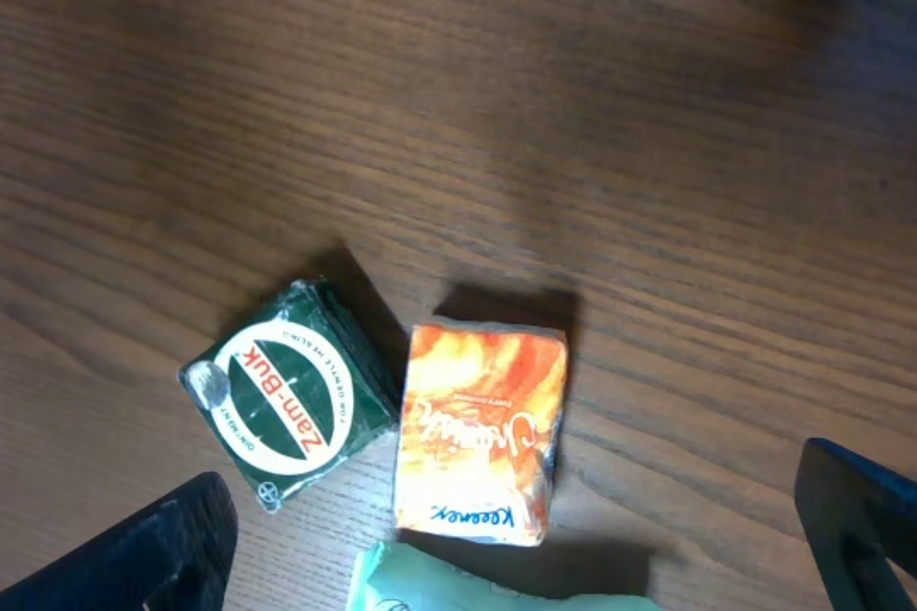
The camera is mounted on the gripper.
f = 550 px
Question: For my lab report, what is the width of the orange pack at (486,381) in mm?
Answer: 52

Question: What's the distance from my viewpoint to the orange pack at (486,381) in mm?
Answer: 182

